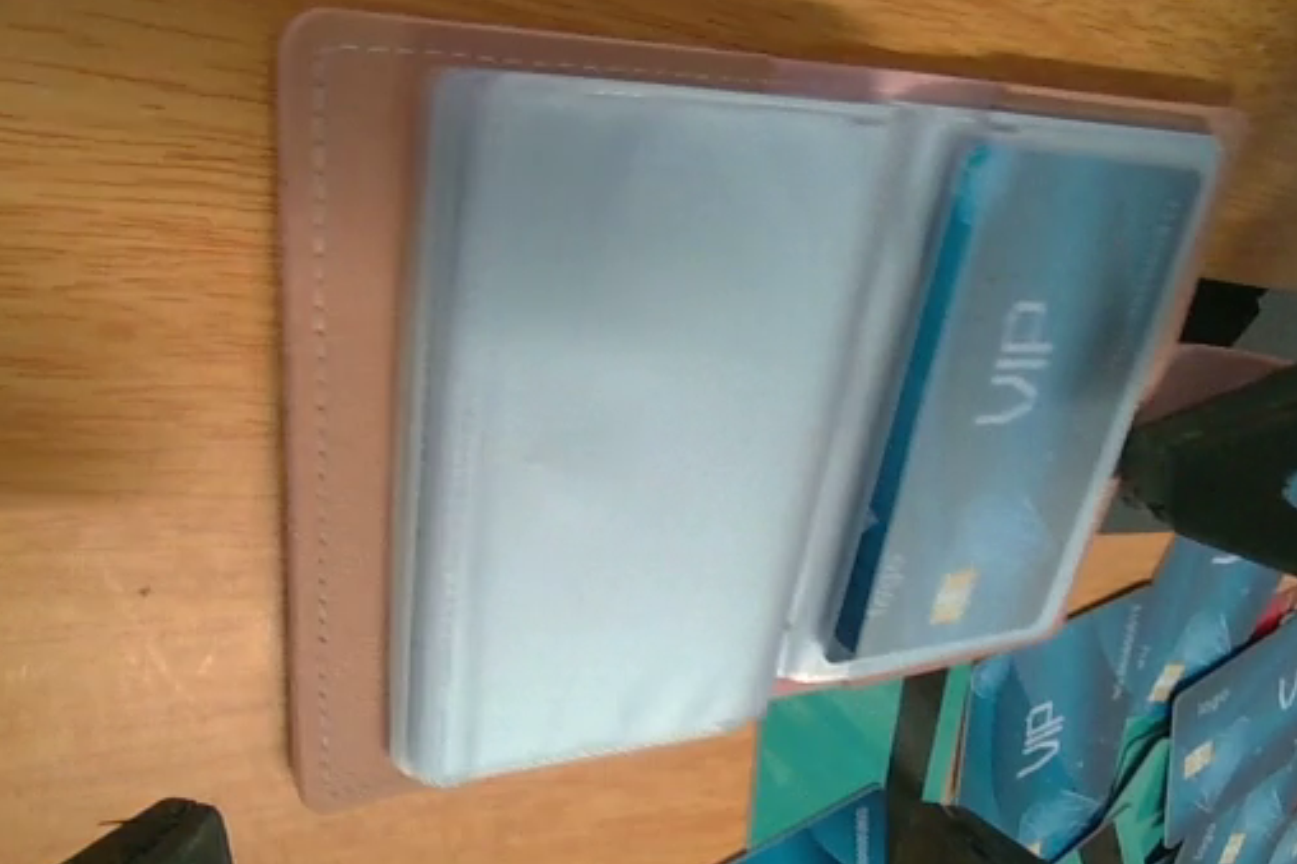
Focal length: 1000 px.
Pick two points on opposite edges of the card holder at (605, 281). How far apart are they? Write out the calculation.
True size ≈ 10.0 cm
Edges: (752, 54), (752, 714)
Size in the image = 714 - 54 = 660 px
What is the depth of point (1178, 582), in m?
0.23
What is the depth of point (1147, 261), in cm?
16.3
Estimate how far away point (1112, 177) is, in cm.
15.1
